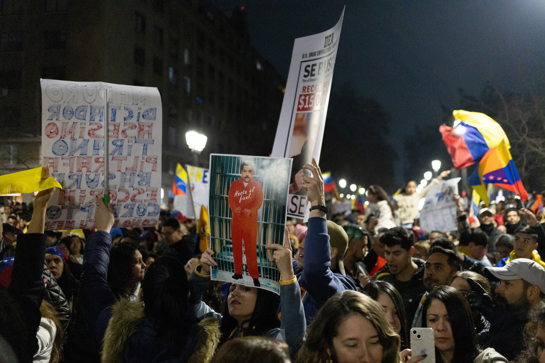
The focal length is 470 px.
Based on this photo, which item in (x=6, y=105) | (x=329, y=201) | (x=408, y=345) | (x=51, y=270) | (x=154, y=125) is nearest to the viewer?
(x=408, y=345)

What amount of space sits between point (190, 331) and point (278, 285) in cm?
53

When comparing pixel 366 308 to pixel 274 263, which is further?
pixel 274 263

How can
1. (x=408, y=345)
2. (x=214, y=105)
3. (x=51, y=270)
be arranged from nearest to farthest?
(x=408, y=345), (x=51, y=270), (x=214, y=105)

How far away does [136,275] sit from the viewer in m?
3.64

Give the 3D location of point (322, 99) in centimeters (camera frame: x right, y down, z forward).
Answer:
(39, -65, 371)

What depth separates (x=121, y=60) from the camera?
26.9 metres

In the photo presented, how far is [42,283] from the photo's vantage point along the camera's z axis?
247cm

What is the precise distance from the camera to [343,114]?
5734cm

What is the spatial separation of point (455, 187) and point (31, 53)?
7.83m

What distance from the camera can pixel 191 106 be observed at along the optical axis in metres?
39.0

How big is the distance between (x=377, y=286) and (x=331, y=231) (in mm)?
706

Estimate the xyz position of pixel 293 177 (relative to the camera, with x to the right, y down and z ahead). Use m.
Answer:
(0.17, -0.03, 3.76)

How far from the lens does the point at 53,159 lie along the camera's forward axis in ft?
11.5

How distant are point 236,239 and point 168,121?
33585 mm

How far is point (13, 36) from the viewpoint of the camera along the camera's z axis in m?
6.25

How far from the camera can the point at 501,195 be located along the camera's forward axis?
67.2 feet

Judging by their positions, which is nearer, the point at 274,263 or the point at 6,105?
the point at 274,263

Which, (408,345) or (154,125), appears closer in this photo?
(408,345)

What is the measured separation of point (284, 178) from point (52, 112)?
204 cm

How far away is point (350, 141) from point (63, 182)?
5364 centimetres

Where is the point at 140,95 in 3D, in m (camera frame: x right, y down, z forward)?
(-1.06, -0.70, 3.79)

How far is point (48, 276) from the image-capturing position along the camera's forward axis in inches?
137
